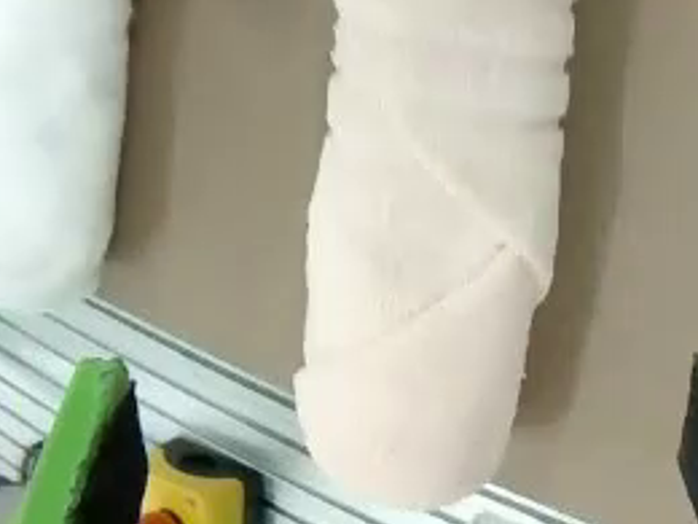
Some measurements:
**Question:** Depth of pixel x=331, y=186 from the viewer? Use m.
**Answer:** 0.308 metres.

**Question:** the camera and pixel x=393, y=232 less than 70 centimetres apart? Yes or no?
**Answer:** Yes.

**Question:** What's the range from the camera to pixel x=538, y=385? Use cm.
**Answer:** 36.4 centimetres.

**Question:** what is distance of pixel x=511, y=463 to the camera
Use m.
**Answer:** 0.381 metres.

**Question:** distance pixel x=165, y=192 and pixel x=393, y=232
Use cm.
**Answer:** 17.4 centimetres.

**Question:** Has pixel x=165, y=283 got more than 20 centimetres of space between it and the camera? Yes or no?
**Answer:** Yes.

